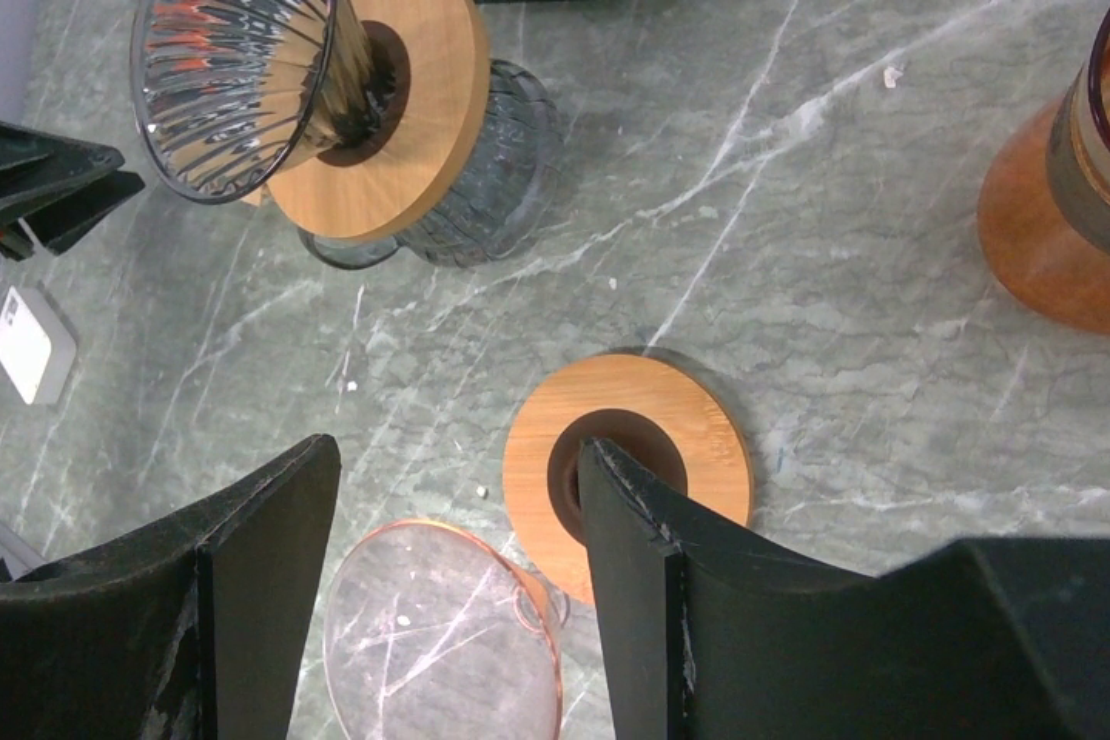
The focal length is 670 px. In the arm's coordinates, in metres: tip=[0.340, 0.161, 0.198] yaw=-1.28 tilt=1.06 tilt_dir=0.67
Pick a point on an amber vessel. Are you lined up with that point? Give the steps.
Amber vessel: pixel (1050, 215)
Where the gripper would land if lowered straight down: (688, 434)
Gap right in the image ≈ 0.121 m
Gap up in the image ≈ 0.065 m
Image right, in the arm's axes = (cos(yaw), sin(yaw)) = (cos(-1.28), sin(-1.28)) = (0.287, -0.958)
Image up, in the arm's axes = (-sin(yaw), cos(yaw)) = (0.958, 0.287)
Move = gap right * image right + gap up * image up = 0.121 * (0.287, -0.958) + 0.065 * (0.958, 0.287) = (0.097, -0.097) m
New position = tip + move = (0.340, 0.161) + (0.097, -0.097) = (0.437, 0.064) m
Length of the move = sqrt(0.097^2 + (-0.097)^2) = 0.137 m
Lined up (within 0.02 m)? 0.137 >= 0.02, so no
